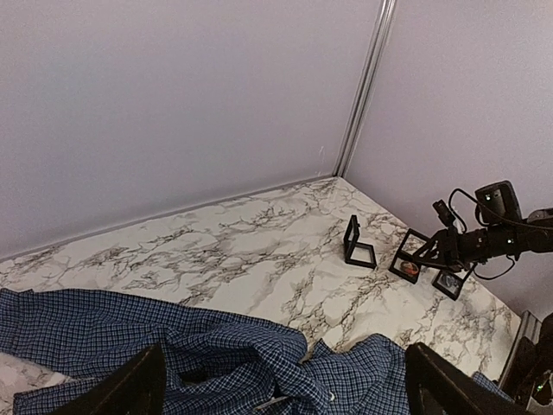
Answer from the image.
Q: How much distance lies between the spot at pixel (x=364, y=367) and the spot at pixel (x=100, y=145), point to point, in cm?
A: 57.2
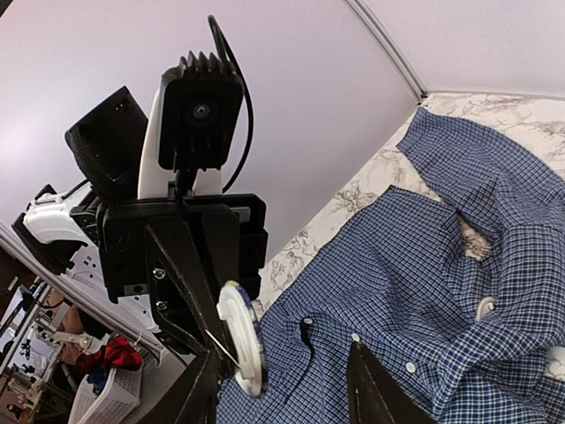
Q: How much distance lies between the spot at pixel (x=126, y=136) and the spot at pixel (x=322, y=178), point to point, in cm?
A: 58.9
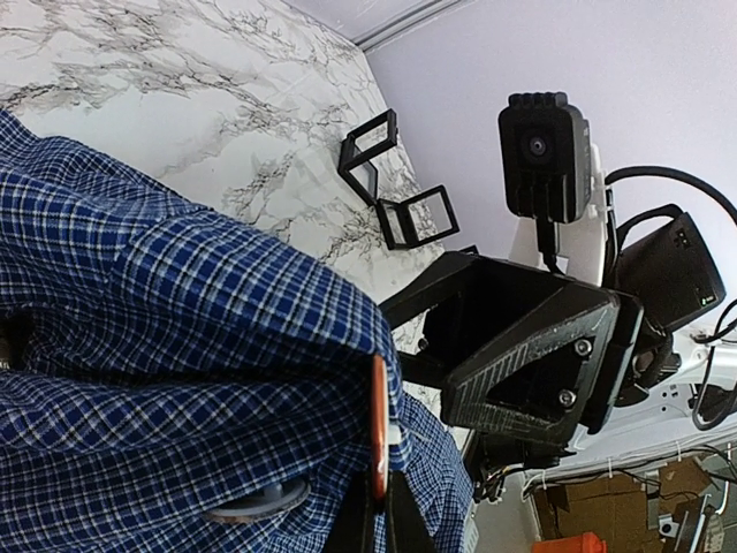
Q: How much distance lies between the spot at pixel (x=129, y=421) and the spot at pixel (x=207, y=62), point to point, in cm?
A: 32.0
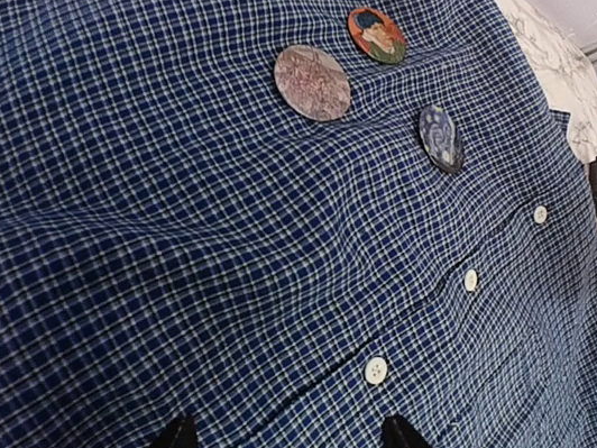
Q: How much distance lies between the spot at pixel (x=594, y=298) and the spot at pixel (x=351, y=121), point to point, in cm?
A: 27.9
